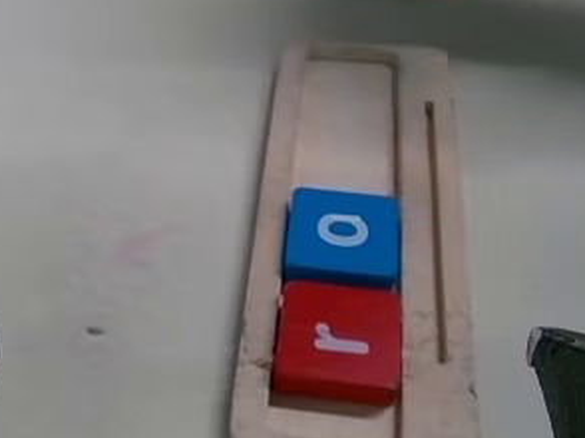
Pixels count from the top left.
Depth reading at the surface at (347, 253)? Round it. Answer in a sentence.
It's about 21 centimetres away.
How much is the distance from the surface at (186, 144) to the surface at (377, 216)? Round it. Answer in a sentence.
It's about 7 centimetres.
How far apart are the surface at (160, 6) and the surface at (213, 128) in real space, point to point? Round it. Tell me briefly.
Looks like 8 centimetres.
What's the range from the camera to the surface at (160, 6)? Round it. Answer in a sentence.
That's 31 centimetres.
I'd like the distance from the camera to the surface at (295, 419). Round it. Answer in a sentence.
Its depth is about 19 centimetres.
Is the gap between the camera and the surface at (287, 134) smaller than 41 centimetres?
Yes
Does the surface at (213, 128) fall at a range of less than 10 centimetres from the camera?
No
Depth of the surface at (377, 216) from the viewer? Round it. Answer in a sentence.
That's 23 centimetres.
